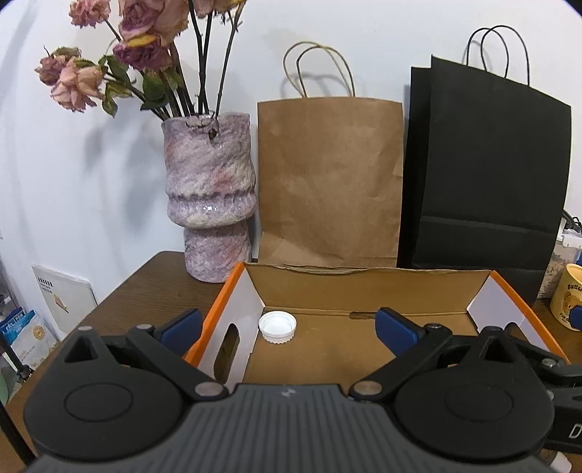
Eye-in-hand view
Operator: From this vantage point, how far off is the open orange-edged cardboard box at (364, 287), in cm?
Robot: 31.7 cm
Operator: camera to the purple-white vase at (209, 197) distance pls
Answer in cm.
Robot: 33.4 cm
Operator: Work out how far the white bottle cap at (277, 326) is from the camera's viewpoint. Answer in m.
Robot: 0.297 m
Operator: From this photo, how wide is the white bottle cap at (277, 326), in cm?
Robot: 4.2 cm
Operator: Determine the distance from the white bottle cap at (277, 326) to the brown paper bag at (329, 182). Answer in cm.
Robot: 19.8 cm
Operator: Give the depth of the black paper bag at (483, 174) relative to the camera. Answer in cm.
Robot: 27.1 cm
